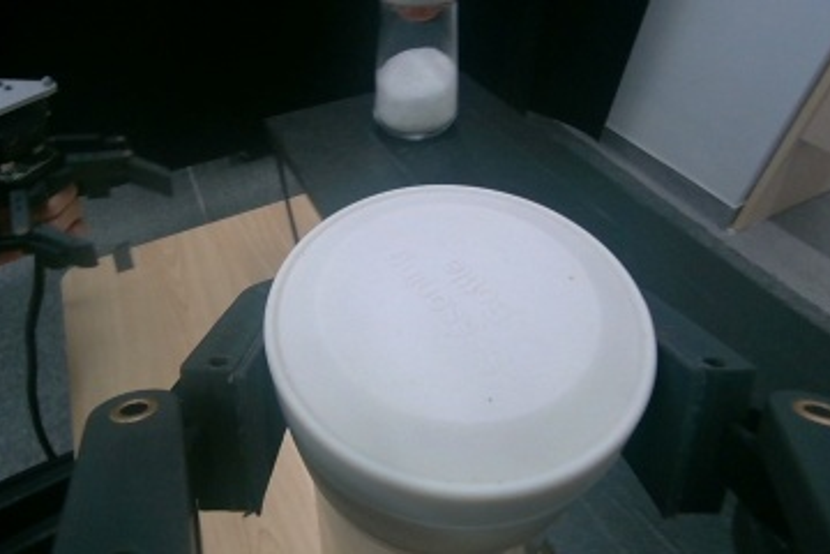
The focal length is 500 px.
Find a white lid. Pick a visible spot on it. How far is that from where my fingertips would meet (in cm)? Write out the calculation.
Where the fingertips would meet: pixel (435, 306), depth ≈ 11.2 cm
White lid: pixel (457, 335), depth ≈ 8.2 cm
Ahead = object depth - fingertip depth = 8.2 - 11.2 = -3.0 cm
Right of the fingertips ≈ 0.1 cm
Down from the fingertips ≈ 0.3 cm
Total distance = sqrt(ahead^2 + right^2 + down^2) = sqrt((-3.0)^2 + 0.1^2 + 0.3^2) = 3.0 cm
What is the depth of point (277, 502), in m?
0.486
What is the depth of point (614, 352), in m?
0.079
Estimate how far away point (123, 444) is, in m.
0.064
